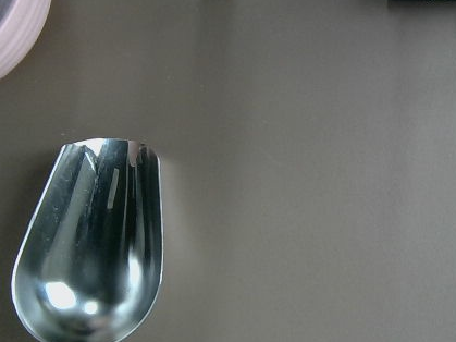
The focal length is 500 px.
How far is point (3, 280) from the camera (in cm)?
37.3
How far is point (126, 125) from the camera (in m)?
0.381
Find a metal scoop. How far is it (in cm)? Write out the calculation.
Pixel: (95, 255)
Endpoints: (13, 269), (147, 314)
Span in the image = √((147 − 13)² + (314 − 269)²) = 141 px
Real span ≈ 9.6 cm
Depth = focal length × real span / span in the image = 500 × 9.6 / 141 = 34.0 cm
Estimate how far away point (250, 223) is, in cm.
37.7
